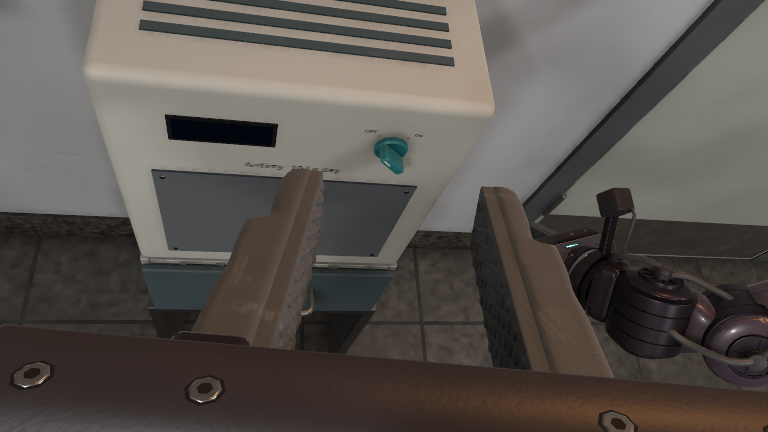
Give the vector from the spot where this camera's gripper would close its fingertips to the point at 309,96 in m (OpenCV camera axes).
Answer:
(-0.069, -0.102, 0.334)

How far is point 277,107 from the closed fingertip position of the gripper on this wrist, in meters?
0.367

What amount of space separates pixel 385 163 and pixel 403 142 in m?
0.028

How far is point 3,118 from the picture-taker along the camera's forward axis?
0.993 meters

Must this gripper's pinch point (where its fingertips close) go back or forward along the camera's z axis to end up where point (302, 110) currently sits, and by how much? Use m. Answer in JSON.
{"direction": "forward", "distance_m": 0.347}

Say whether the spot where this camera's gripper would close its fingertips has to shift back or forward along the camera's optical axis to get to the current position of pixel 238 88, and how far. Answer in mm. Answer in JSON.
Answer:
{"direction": "forward", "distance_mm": 319}

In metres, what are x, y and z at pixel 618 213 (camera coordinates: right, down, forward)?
(0.222, -0.002, 0.544)

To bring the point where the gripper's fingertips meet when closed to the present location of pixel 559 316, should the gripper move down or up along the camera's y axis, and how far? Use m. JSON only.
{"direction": "down", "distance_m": 0.021}

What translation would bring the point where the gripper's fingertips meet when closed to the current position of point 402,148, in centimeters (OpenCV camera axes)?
(1.4, -6.4, 39.6)

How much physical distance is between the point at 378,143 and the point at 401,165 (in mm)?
32

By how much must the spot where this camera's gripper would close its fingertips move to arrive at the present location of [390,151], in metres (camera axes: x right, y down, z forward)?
(0.002, -0.060, 0.388)

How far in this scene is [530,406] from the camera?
0.236ft

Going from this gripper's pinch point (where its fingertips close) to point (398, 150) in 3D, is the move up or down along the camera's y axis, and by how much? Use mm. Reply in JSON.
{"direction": "up", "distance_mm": 62}

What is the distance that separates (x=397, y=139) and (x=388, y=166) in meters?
0.027

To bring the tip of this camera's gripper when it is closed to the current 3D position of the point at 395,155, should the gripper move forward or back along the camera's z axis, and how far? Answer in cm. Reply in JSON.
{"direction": "forward", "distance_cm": 39.5}

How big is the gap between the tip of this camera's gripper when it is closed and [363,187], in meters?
0.473

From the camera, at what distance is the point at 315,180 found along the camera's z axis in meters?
0.152

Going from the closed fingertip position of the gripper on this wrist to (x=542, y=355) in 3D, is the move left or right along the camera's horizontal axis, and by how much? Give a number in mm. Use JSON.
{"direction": "right", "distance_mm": 23}

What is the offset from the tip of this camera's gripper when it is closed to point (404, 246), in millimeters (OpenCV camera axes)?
(24, 44, 635)

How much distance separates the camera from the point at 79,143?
1072 mm
